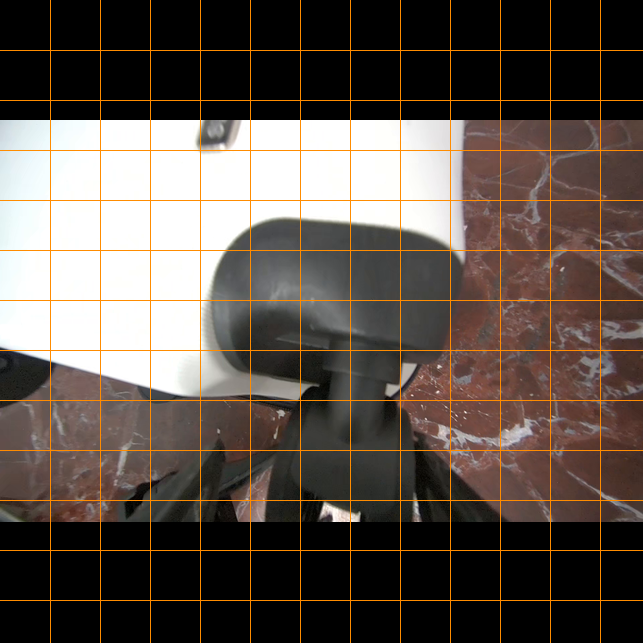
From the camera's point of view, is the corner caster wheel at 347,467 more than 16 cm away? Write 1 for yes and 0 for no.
0
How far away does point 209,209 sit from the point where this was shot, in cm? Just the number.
8.5
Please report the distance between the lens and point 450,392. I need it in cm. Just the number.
23.8
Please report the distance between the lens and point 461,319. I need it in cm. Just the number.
25.0
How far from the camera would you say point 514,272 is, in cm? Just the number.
24.9
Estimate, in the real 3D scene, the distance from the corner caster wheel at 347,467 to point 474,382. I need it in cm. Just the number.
23.2
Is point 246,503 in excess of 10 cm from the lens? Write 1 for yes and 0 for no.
1
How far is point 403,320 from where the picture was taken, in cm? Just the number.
6.1
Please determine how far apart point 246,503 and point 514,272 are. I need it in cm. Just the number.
38.3
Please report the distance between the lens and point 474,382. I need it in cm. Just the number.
23.5
